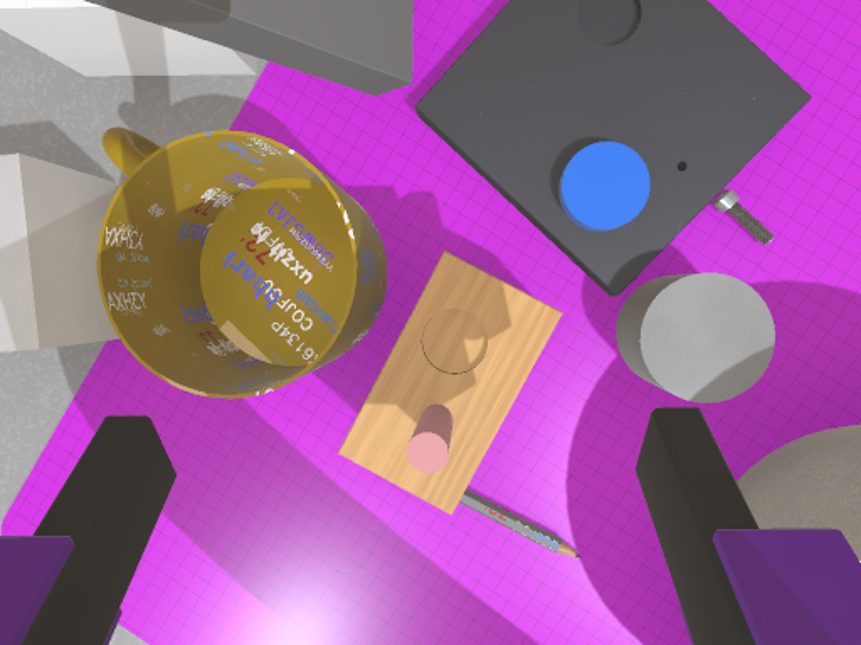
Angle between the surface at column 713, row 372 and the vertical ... 90 degrees
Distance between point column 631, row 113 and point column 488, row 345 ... 0.12 m
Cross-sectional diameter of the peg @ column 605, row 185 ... 0.04 m
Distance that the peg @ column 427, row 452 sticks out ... 0.04 m
